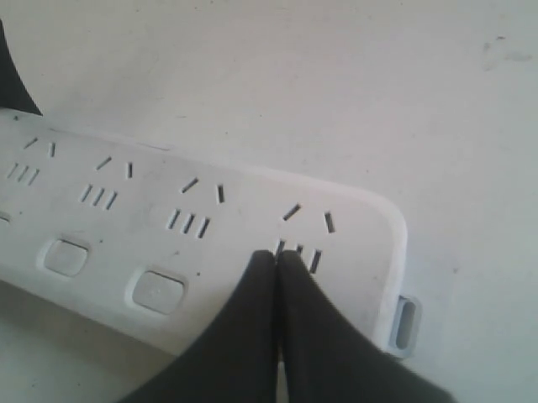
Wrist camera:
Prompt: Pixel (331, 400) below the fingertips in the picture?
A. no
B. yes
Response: B

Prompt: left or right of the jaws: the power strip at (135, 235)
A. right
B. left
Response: B

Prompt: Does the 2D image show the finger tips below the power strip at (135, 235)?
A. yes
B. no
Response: A

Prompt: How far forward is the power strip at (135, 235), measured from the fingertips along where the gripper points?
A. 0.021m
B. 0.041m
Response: A

